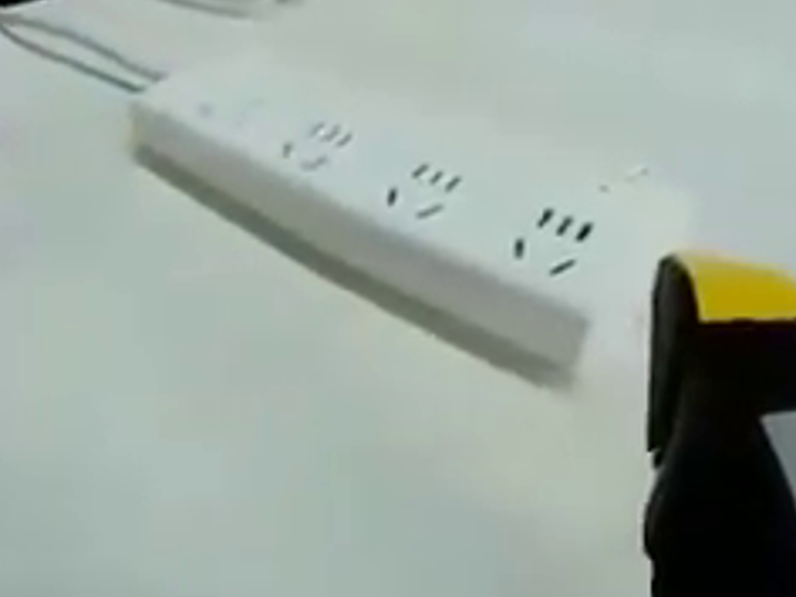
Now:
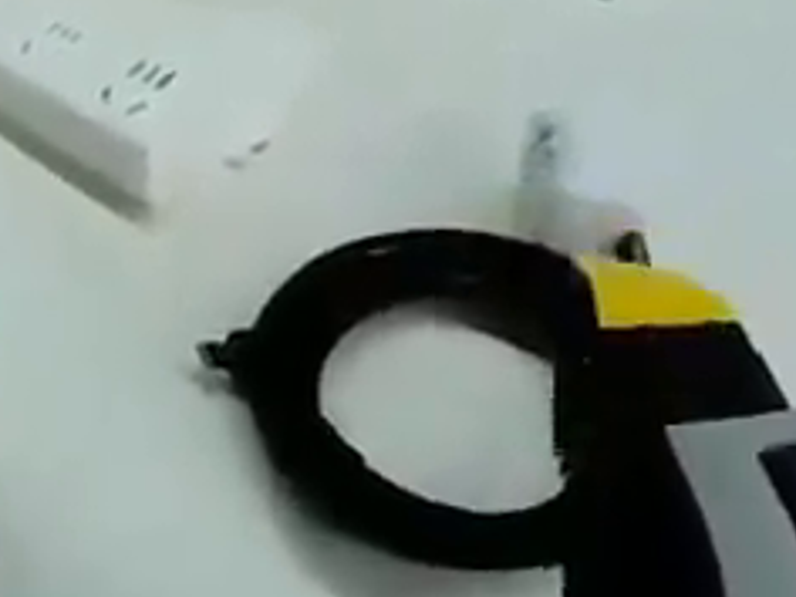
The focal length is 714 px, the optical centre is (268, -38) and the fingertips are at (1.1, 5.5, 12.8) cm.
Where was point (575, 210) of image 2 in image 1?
out of view
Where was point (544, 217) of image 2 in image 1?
out of view
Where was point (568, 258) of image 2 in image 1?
out of view
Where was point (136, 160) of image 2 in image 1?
[568, 327]
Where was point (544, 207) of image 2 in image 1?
out of view
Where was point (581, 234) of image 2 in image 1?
out of view
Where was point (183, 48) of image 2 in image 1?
[581, 195]
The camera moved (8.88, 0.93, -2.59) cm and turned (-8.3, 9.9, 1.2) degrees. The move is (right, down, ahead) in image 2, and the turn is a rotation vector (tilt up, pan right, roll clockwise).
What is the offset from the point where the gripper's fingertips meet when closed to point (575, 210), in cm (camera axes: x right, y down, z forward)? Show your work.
Match in image 1: out of view, so can't triangulate
Depth by eye ≈ 16.7 cm
Right of the camera ≈ 8.1 cm
Down from the camera ≈ 6.5 cm
Offset = (right, down, depth) − fingertips = (8.1, 6.5, 16.7) − (1.1, 5.5, 12.8) = (7.0, 1.0, 3.9) cm
Between the fingers? no
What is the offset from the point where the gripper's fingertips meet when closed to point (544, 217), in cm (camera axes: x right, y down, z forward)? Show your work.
Match in image 1: out of view, so can't triangulate
Depth by eye ≈ 17.2 cm
Right of the camera ≈ 7.4 cm
Down from the camera ≈ 6.8 cm
Offset = (right, down, depth) − fingertips = (7.4, 6.8, 17.2) − (1.1, 5.5, 12.8) = (6.3, 1.3, 4.4) cm
Between the fingers? no
